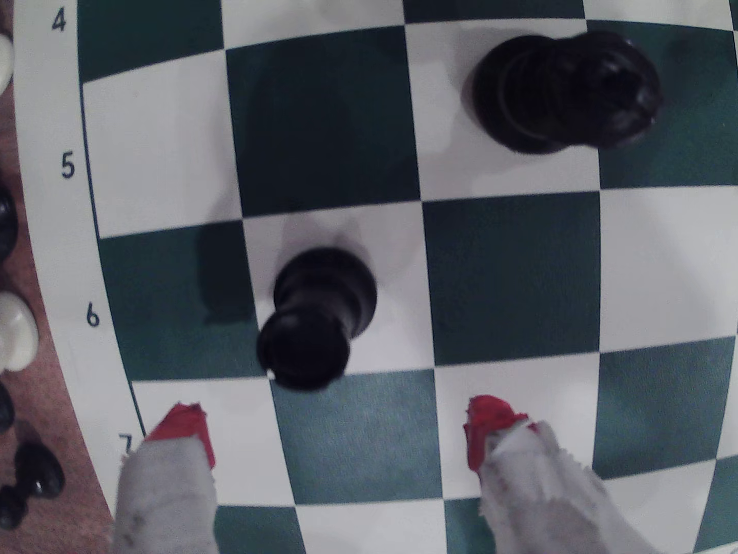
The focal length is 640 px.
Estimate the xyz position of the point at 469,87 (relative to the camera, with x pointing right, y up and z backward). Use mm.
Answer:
(19, 37, -116)

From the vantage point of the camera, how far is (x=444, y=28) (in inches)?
4.46

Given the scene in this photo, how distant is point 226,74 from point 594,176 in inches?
3.02

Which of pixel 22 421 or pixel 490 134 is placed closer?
pixel 490 134

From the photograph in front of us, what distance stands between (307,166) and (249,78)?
0.02 metres

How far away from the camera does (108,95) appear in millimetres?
121

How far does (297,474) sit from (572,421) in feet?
0.21

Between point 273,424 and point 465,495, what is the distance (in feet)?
0.16

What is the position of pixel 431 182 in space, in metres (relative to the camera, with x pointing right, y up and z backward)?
(0.012, 0.018, -0.122)

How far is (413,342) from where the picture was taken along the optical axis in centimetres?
13.2

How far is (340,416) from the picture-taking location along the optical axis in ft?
0.45

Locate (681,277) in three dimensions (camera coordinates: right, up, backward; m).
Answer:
(0.068, 0.000, -0.124)

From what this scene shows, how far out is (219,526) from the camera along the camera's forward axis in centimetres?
15.1

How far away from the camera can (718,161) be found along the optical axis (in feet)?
0.38

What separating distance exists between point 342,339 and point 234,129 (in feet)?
0.17

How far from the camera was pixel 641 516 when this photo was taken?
142 mm

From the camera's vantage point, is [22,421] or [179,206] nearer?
[179,206]

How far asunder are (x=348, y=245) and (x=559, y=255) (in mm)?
43

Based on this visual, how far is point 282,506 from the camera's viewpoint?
0.15m

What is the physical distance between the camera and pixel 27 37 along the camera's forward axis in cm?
11.8

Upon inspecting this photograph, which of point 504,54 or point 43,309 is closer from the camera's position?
point 504,54
